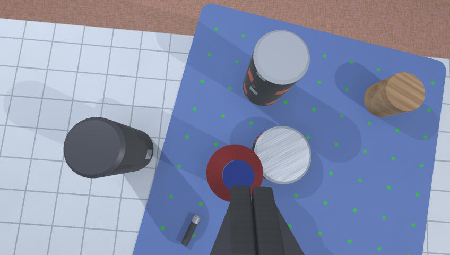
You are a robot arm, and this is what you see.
[request] How far do the fingertips need to slide left or right to match up with the can located at (283, 154)?
[reply] Right 0.065 m
[request] Distance from the jaw tips to the bottle along the approach axis?
[reply] Roughly 0.095 m
[request] My fingers vs the can located at (275, 67): how far apart, left to right?
[reply] Right 0.038 m
[request] Sideways distance, fingertips to the battery?
[reply] Left 0.068 m
[request] Work out how far the cylinder located at (395, 95) is from the camera's viewpoint.
[reply] Roughly 0.340 m
[request] Please tell me the depth of the can located at (283, 154) as seen from the camera.
[reply] Roughly 0.343 m
